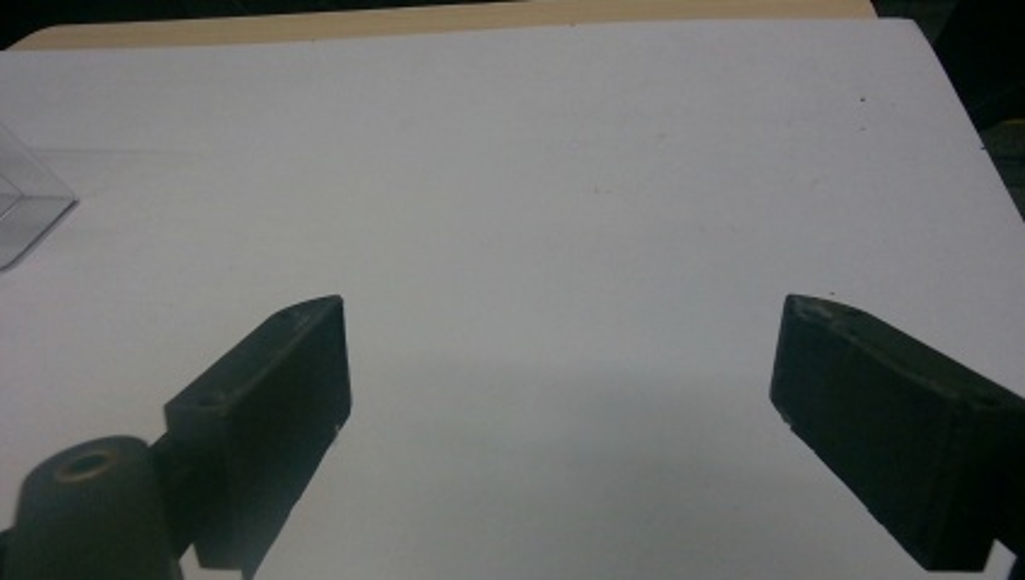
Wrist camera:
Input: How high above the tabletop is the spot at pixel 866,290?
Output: 0.000 metres
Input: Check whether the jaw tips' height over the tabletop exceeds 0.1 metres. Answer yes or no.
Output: no
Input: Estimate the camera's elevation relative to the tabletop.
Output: 0.170 metres
